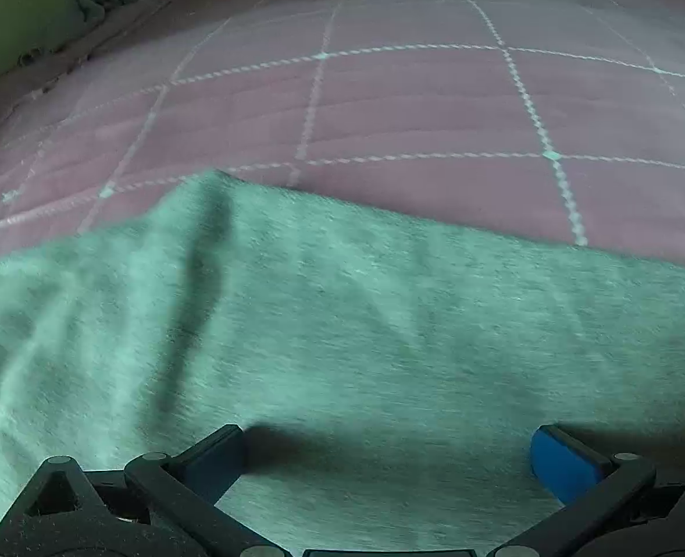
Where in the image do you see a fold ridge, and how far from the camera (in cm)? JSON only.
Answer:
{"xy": [204, 273], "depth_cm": 20.3}

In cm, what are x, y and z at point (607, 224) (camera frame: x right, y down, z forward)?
(13.6, -3.2, 20.1)

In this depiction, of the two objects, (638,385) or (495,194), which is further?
(495,194)

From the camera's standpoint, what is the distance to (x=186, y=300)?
0.638 feet

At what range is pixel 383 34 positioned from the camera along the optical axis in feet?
1.291

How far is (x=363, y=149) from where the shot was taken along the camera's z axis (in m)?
0.271

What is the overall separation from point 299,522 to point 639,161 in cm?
27.5

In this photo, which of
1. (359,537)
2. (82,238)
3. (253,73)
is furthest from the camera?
(253,73)

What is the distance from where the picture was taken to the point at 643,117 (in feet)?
0.853

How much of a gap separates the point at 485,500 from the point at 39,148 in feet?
1.775

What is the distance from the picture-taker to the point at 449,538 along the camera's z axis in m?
0.119

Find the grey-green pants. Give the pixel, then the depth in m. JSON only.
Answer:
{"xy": [366, 332], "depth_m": 0.172}

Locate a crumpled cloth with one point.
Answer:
(99, 0)

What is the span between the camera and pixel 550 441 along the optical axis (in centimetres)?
11.7

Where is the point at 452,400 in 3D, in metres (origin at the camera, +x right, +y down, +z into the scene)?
(0.039, 0.043, 0.150)

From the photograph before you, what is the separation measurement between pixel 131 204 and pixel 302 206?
0.497 ft

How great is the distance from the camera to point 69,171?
35.2 centimetres

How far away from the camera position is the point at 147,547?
0.059 m

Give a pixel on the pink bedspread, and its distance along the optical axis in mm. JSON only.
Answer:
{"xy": [448, 98], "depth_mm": 295}

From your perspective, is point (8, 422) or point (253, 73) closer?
point (8, 422)

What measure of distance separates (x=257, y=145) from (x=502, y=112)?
6.65 inches
